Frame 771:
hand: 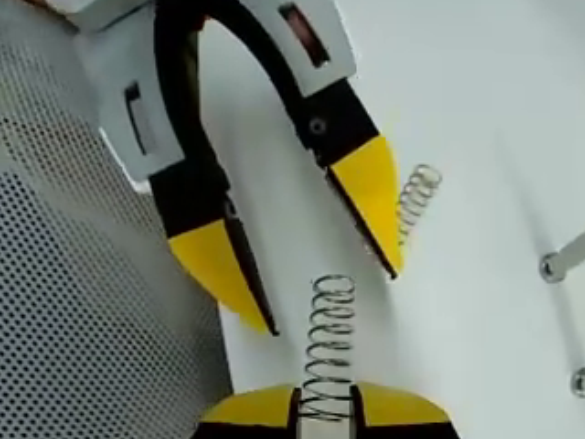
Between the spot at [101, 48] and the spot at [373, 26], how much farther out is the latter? 15 cm
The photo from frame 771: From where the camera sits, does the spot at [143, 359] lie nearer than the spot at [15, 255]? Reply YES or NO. NO
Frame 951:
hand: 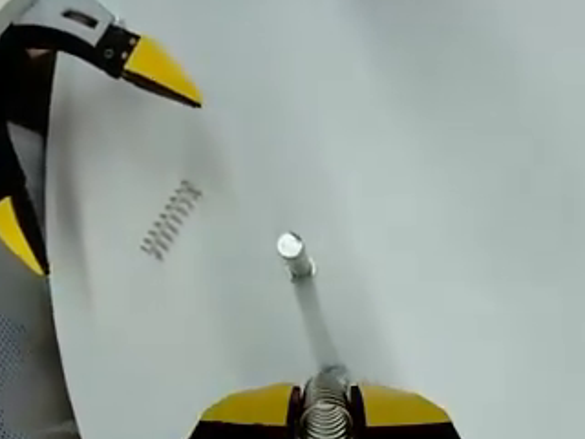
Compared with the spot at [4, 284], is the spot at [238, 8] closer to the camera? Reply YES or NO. NO
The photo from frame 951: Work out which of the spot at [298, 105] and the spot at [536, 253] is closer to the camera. the spot at [536, 253]
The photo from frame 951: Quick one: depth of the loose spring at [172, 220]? 24 cm
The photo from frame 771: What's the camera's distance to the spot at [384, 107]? 23 cm
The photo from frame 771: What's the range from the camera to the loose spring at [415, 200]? 20 cm
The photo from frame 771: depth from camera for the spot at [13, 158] 15 cm
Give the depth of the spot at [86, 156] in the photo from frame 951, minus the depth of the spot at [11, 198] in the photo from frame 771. 12 cm
